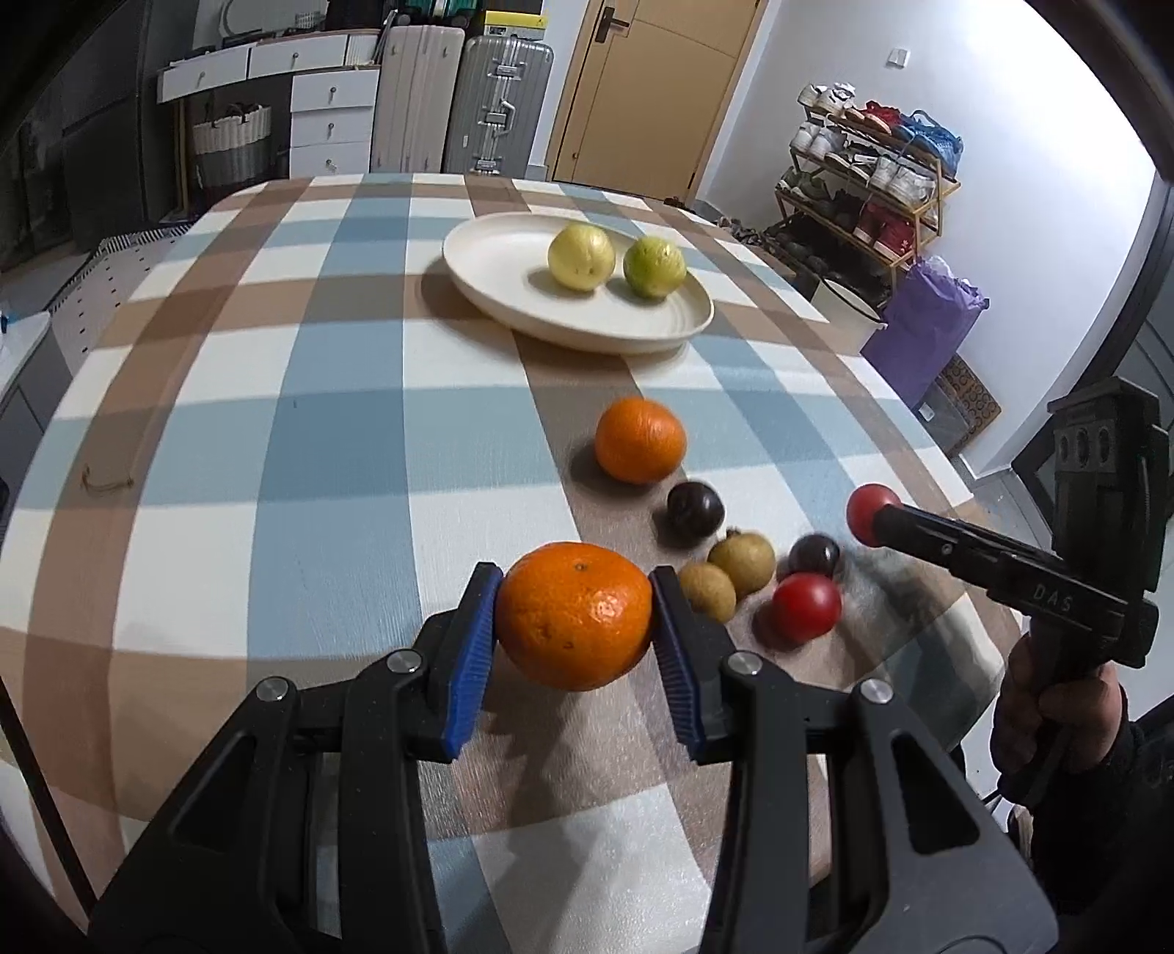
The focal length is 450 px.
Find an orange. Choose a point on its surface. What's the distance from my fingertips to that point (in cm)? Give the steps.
Where the fingertips would meet: at (574, 577), depth ≈ 13.1 cm
Orange: at (574, 615), depth ≈ 9.7 cm
Ahead = object depth - fingertip depth = 9.7 - 13.1 = -3.4 cm
Right of the fingertips ≈ 0.0 cm
Down from the fingertips ≈ 0.0 cm
Total distance = √(ahead² + right² + down²) = √((-3.4)² + 0.0² + 0.0²) = 3.4 cm
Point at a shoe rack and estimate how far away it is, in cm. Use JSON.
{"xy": [866, 184], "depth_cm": 109.7}
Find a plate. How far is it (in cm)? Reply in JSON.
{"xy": [500, 257], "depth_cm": 32.0}
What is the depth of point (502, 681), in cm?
13.5
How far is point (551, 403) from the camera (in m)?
0.232
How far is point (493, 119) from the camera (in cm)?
136.5
